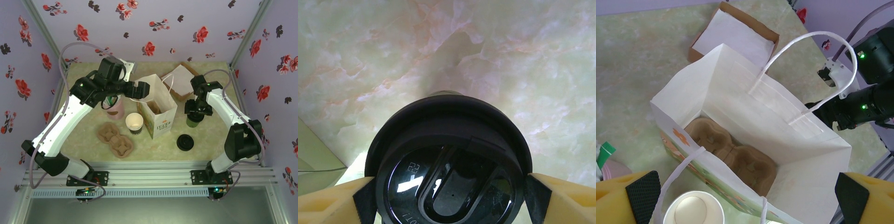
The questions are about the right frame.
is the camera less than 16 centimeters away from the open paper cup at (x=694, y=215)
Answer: no
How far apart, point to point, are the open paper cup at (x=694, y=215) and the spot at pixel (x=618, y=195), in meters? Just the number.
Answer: 0.345
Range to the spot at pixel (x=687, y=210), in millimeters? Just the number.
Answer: 358
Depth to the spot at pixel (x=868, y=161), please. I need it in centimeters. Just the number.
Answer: 57.3
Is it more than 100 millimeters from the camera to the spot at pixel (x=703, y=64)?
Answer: yes
